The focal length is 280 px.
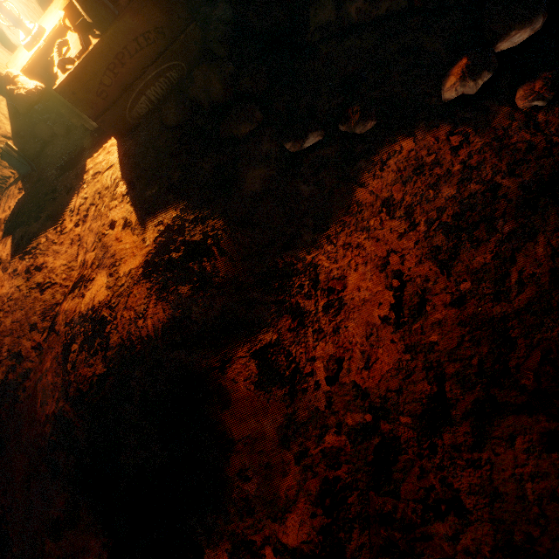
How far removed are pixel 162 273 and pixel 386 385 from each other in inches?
48.0

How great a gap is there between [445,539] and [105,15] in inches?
127

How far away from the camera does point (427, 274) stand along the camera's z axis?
1.15 meters

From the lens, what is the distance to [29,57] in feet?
7.32

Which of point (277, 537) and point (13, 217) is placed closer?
point (277, 537)

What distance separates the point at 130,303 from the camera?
5.02 feet

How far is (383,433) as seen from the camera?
104 cm

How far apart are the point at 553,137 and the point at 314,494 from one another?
1689mm

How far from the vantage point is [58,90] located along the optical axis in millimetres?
1953

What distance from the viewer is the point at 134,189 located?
184cm

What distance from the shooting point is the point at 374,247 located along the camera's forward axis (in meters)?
1.29

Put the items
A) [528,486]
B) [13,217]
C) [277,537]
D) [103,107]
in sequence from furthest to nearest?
[13,217] → [103,107] → [277,537] → [528,486]

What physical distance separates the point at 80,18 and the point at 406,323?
9.61ft

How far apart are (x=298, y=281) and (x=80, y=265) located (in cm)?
174

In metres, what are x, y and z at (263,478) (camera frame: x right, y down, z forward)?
(-0.07, 0.83, 1.16)

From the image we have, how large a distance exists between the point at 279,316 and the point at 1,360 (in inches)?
80.5

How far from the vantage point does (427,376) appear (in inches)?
40.8

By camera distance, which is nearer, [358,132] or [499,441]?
[499,441]

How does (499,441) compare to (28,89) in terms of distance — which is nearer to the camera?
(499,441)

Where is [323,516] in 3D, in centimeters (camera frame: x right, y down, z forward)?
(17, 89, 105)

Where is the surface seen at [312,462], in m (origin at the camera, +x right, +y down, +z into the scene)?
(0.13, 0.73, 1.11)

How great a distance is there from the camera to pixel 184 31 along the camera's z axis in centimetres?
203

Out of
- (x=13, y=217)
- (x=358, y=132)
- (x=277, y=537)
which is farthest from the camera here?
(x=13, y=217)
